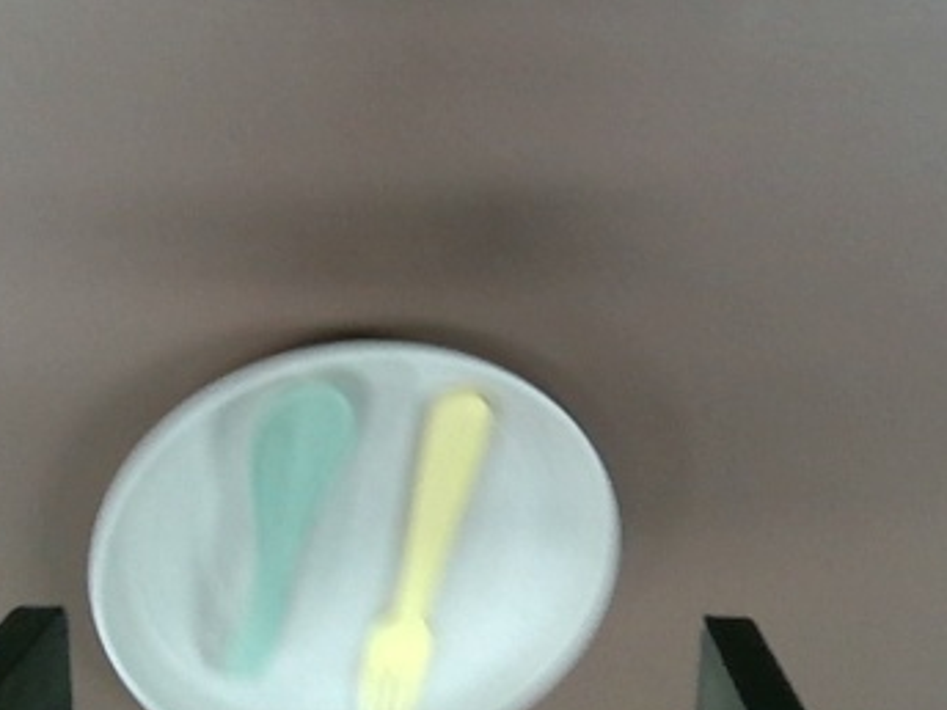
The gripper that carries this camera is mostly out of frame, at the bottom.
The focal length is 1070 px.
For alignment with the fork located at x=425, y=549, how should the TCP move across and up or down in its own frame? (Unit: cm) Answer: 0.2 cm left and 7.0 cm down
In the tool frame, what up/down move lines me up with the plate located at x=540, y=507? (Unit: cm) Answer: 5.6 cm down
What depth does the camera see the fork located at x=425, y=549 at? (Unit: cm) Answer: 42.5 cm
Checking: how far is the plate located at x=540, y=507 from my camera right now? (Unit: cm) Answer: 43.1 cm
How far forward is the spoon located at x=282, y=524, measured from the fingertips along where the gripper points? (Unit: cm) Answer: 23.7 cm
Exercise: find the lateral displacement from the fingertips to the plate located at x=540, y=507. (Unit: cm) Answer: 4.5 cm right
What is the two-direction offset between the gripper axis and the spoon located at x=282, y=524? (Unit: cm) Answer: 5.6 cm left and 5.4 cm down
